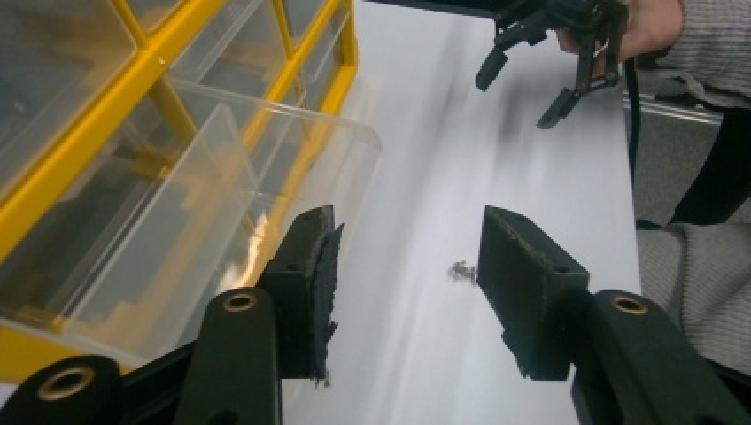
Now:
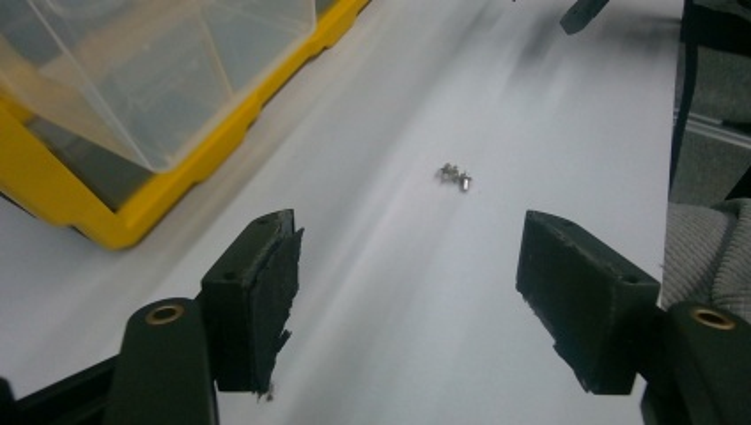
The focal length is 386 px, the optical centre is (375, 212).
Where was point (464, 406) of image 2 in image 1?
out of view
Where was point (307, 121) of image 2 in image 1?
hidden
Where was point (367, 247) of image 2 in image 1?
[411, 354]
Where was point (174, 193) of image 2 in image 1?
hidden
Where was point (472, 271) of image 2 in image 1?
[500, 358]
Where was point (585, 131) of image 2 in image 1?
[562, 202]
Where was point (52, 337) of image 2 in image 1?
out of view
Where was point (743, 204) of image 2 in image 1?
[690, 230]
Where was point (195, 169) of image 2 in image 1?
hidden
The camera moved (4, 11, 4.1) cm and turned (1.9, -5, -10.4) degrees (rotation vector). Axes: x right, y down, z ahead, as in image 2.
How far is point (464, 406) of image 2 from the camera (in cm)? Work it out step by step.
Match in image 1: out of view, so can't triangulate
Estimated depth ≈ 21.8 cm
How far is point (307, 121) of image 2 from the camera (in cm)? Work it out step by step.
Match in image 1: hidden, so can't triangulate
Estimated depth ≈ 33.6 cm
